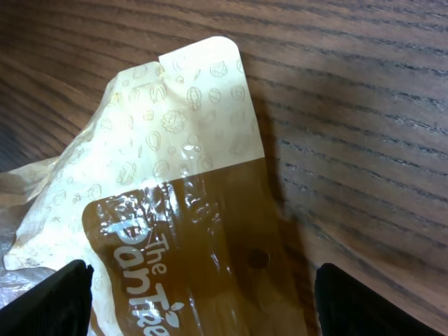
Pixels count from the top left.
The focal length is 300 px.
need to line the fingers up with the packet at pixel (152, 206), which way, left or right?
left

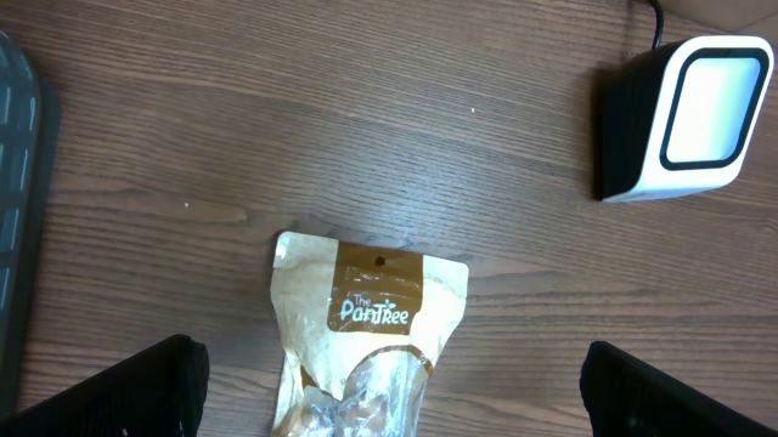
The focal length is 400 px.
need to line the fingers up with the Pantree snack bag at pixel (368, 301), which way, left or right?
left

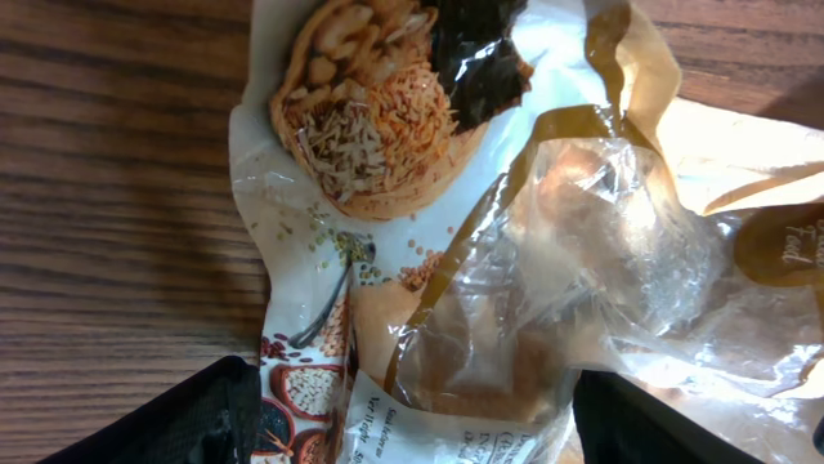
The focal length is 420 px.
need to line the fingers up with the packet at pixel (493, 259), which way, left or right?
right

